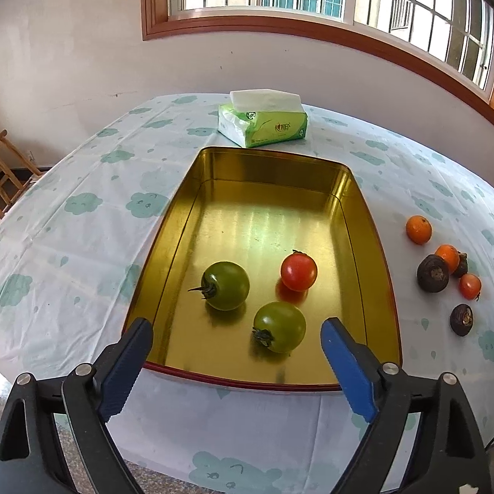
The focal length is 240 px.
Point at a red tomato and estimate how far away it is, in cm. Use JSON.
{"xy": [299, 269], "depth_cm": 18.2}
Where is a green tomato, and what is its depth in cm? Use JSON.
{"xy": [280, 326], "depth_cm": 14.7}
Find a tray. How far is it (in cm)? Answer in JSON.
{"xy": [243, 206], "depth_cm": 26.2}
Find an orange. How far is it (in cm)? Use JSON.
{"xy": [418, 229], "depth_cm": 22.7}
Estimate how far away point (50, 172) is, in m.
0.33
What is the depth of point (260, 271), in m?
0.21
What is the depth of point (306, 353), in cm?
16.6
